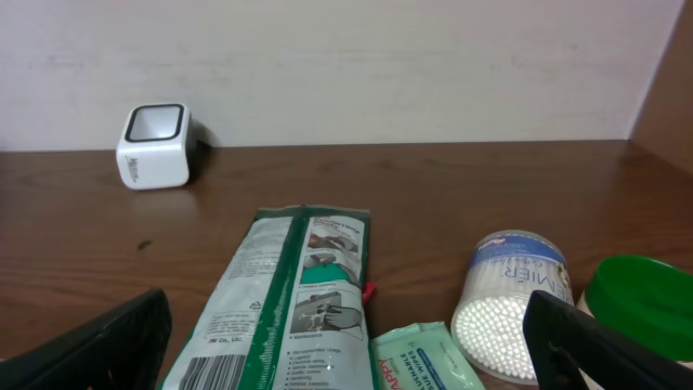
I'd like the distance from the camera to the point at x=458, y=59. In m, please. Answer in JSON.

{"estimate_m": 0.554}

How much deeper does the point at x=440, y=20 sit in the image than the point at x=361, y=244 (m)? Answer in JSON.

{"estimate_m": 0.165}

How far is it from the point at x=159, y=276 over to the point at x=458, y=59 (m)? Answer in JSON.

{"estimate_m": 0.513}

I'm trying to tell which is farther from the camera, the point at x=337, y=49 or the point at x=576, y=269. Answer in JSON.

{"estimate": "point at x=337, y=49"}

Checking: how far is the point at x=539, y=79 from my camera right now (m)? Answer in JSON.

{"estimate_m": 0.576}

How far from the camera would you say the point at x=159, y=276 is (m)? Answer in JSON.

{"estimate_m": 0.343}

